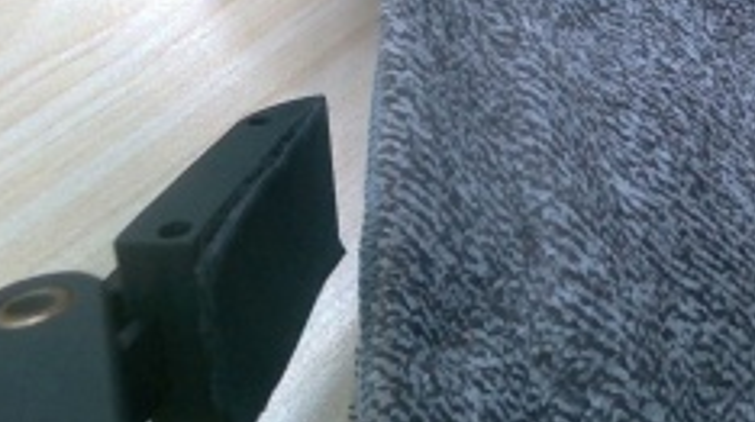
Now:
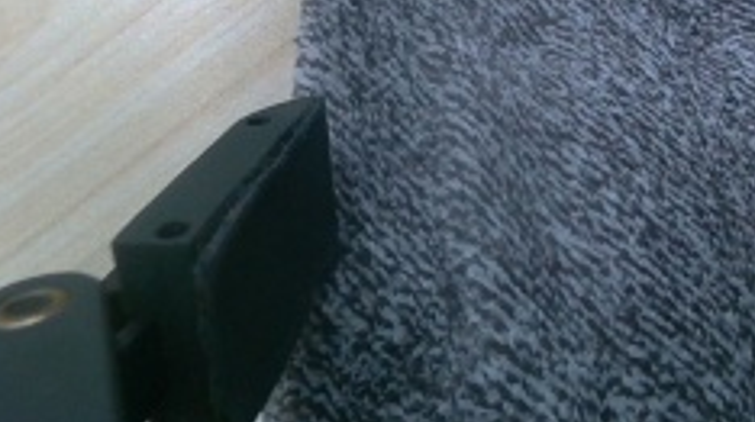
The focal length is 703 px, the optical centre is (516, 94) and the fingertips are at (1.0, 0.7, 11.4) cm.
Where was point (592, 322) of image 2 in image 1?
[651, 258]
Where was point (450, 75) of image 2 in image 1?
[519, 50]
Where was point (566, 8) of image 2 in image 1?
out of view
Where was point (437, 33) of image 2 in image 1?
[505, 15]
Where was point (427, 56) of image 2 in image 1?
[497, 34]
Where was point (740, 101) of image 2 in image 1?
out of view
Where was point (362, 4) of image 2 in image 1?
out of view
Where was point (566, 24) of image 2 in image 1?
[617, 11]
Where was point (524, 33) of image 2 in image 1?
[579, 19]
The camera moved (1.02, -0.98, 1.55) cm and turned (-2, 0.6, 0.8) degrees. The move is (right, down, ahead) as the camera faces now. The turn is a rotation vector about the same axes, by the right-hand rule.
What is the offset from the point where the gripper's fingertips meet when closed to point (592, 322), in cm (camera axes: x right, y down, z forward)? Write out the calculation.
Match in image 1: (651, 258)
Lens distortion: small
Without the rotation = (651, 258) rotated by (2, -0.6, -0.8) degrees = (644, 230)
Disparity in y = 230 - 322 = -92 px
Pixels from centre = 230 - 94 = 136 px
Depth = (focal length * move down - pixels from centre * move ahead) / disparity = (703 * (-0.98) - 136 * 1.55) / (-92) = (-688.94 - 210.8) / (-92) = -899.74 / (-92) = 9.8 cm
Right of the camera = (x - centre x) * depth / focal length = (592 - 516) * 9.8 / 703 = 1.1 cm
Down from the camera = (y - centre y) * depth / focal length = (322 - 94) * 9.8 / 703 = 3.2 cm
Offset = (right, down, depth) - fingertips = (1.1, 3.2, 9.8) - (1.0, 0.7, 11.4) = (0.1, 2.5, -1.6) cm
Would the fingertips close on that exact spot? no
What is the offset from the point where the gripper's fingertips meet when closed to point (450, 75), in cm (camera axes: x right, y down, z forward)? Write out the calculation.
Match in image 1: (519, 50)
Lens distortion: small
Without the rotation = (519, 50) rotated by (2, -0.6, -0.8) degrees = (511, 25)
Disparity in x = 511 - 450 = 61 px
Pixels from centre = 511 - 516 = -5 px
Depth = (focal length * move right - pixels from centre * move ahead) / disparity = (703 * 1.02 - (-5) * 1.55) / 61 = (717.06 - (-7.75)) / 61 = 724.81 / 61 = 11.9 cm
Right of the camera = (x - centre x) * depth / focal length = (450 - 516) * 11.9 / 703 = -1.1 cm
Down from the camera = (y - centre y) * depth / focal length = (75 - 94) * 11.9 / 703 = -0.3 cm
Offset = (right, down, depth) - fingertips = (-1.1, -0.3, 11.9) - (1.0, 0.7, 11.4) = (-2.1, -1.0, 0.5) cm
Would the fingertips close on that exact spot? maybe
